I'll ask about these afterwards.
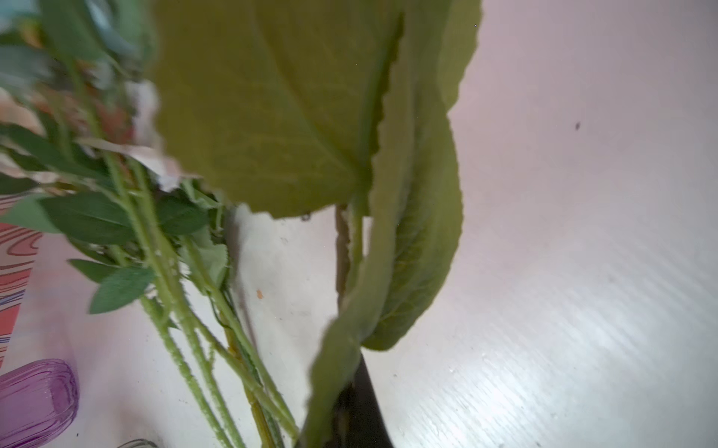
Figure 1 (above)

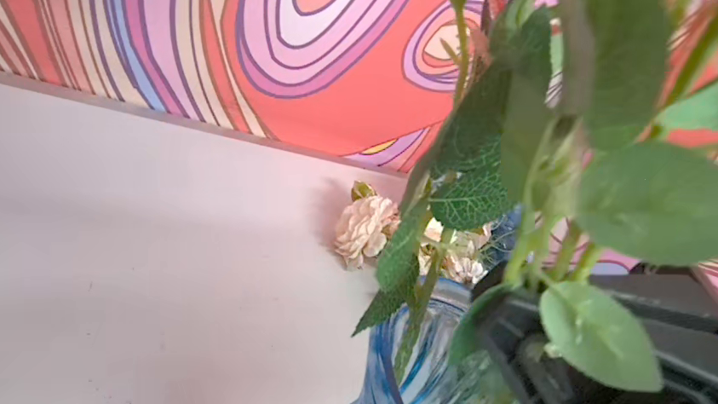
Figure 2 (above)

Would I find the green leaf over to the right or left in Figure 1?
Left
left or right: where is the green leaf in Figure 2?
Right
